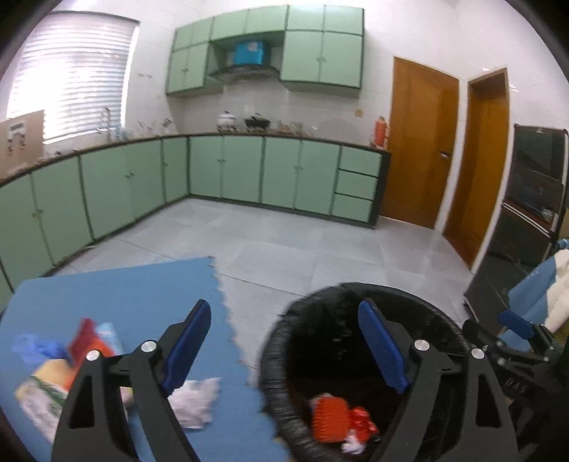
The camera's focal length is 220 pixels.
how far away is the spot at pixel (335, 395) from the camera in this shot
about 39 cm
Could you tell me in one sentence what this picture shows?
Two dark gripper fingers reach into a kitchen with green cabinets, where assorted small items lie on a blue surface beside a round black-lined container with a few things inside.
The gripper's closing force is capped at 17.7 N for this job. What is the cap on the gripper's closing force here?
The closing force is capped at 17.7 N.
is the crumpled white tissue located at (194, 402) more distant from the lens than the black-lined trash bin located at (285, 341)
no
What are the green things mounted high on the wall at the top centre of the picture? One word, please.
Cabinets
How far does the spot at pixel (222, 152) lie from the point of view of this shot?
about 206 cm
